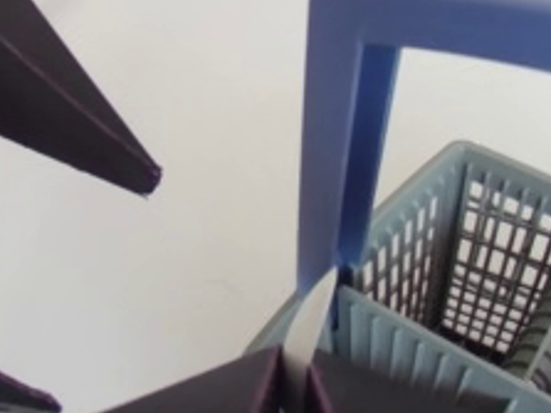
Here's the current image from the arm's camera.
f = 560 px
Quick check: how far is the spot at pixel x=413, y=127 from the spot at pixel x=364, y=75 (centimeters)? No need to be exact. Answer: 29 cm
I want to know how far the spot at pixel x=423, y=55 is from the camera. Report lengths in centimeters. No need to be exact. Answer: I'd say 45 cm.
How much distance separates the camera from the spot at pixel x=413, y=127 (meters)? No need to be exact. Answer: 0.38 m or so.
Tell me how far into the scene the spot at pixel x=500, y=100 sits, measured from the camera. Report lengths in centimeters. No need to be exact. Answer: Its depth is about 40 cm.
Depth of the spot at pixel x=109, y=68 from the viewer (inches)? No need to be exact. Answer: Around 19 in.
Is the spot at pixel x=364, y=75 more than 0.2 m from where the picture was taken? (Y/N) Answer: N
